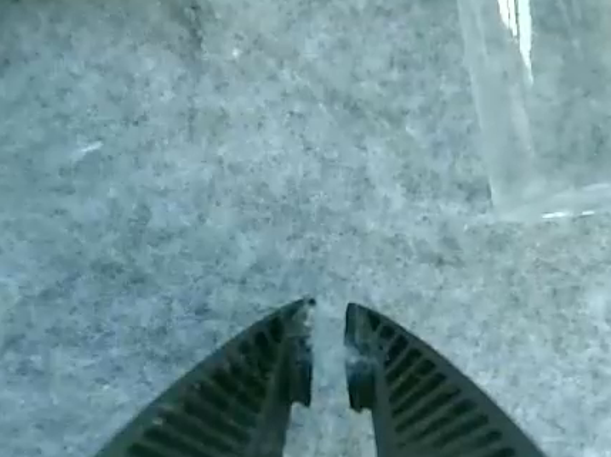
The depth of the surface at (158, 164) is 0.143 meters.
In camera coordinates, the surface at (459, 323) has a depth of 0.135 meters.
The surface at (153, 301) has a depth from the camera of 0.140 meters.
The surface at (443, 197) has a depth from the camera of 0.138 meters.
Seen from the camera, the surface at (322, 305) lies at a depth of 0.137 meters.
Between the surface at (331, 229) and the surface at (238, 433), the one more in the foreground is the surface at (238, 433).
